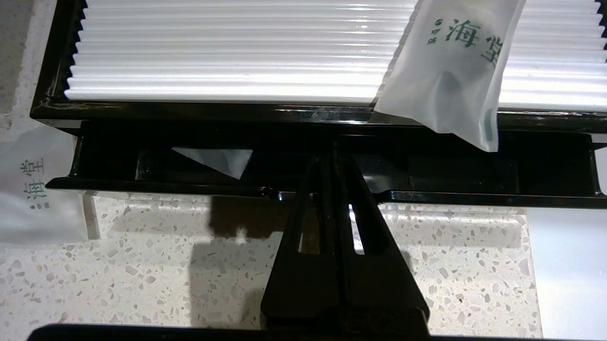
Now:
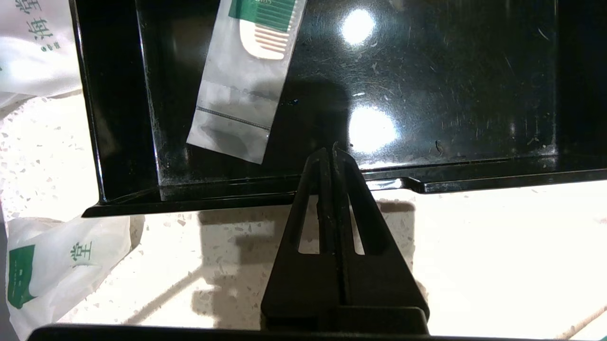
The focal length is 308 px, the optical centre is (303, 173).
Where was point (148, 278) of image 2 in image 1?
out of view
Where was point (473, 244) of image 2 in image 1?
out of view
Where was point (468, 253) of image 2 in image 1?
out of view
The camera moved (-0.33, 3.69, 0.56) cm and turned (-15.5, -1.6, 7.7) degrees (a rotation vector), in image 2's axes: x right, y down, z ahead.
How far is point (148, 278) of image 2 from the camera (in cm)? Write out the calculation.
In image 1: out of view, so can't triangulate
Depth ≈ 17.3 cm
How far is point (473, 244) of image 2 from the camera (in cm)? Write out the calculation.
In image 1: out of view, so can't triangulate
Depth ≈ 16.1 cm
